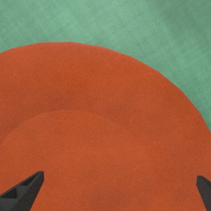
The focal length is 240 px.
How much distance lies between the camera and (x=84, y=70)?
16.2cm

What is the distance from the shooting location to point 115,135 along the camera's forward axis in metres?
0.183

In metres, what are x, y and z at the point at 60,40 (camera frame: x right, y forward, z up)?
(-0.031, 0.171, 0.046)

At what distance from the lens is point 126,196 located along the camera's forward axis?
7.77 inches

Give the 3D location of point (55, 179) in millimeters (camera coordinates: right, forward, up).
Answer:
(-41, 198, -60)

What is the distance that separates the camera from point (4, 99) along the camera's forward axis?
175 mm

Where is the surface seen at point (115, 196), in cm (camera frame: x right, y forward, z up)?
(0.9, 19.8, -7.5)

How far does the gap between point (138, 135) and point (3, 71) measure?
105 millimetres

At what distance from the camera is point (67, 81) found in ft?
0.548

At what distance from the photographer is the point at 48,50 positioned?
0.158 meters

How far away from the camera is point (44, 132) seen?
0.187m

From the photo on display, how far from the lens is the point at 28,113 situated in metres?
0.182

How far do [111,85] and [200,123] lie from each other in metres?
0.067

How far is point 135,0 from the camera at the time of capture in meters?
0.159

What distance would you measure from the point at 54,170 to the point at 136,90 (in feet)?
0.309
